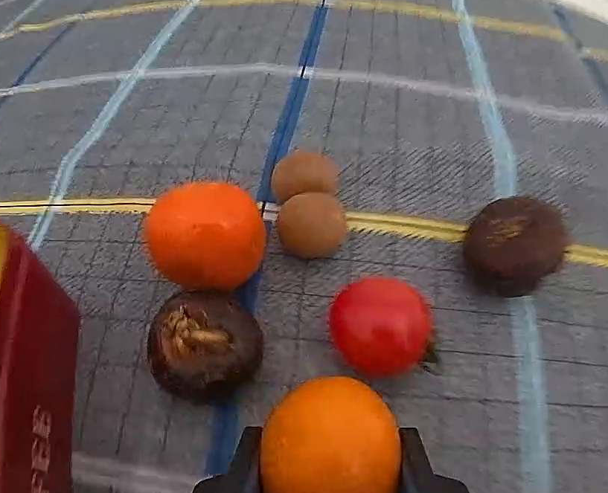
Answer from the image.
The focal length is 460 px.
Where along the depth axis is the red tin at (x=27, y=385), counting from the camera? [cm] It's 11.0 cm away.
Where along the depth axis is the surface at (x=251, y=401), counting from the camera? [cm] It's 14.0 cm away.
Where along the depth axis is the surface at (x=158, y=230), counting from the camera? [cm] It's 14.0 cm away.
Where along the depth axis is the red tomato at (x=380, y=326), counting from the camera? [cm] It's 12.9 cm away.
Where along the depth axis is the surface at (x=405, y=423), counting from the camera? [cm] It's 13.5 cm away.
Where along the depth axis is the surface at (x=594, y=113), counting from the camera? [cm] It's 24.1 cm away.
